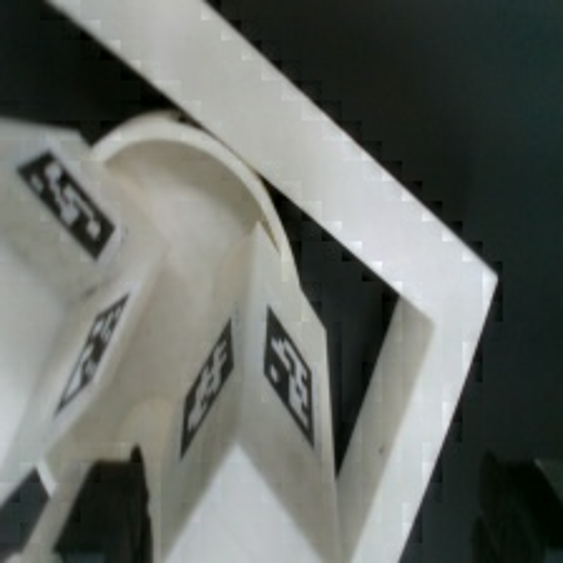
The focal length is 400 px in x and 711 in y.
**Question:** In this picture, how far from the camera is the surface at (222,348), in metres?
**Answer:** 0.114 m

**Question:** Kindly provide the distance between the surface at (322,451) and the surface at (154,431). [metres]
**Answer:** 0.080 m

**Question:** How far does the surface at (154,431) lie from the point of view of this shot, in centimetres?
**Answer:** 15.8 cm

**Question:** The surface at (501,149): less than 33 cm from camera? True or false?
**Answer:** true

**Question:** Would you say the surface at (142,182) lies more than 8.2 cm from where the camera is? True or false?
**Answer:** true

